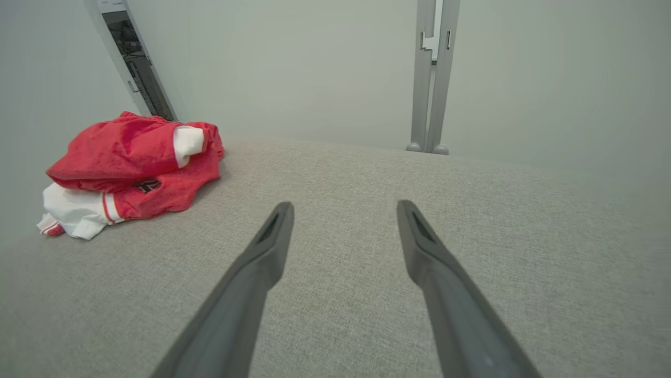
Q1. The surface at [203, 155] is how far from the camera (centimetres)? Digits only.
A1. 36.7

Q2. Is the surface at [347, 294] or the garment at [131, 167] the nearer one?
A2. surface at [347, 294]

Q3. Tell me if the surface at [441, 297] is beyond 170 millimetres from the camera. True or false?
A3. False.

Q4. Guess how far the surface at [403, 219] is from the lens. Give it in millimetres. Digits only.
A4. 99

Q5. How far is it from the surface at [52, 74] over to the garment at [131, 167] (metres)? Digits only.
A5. 0.600

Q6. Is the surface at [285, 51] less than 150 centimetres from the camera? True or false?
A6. True.

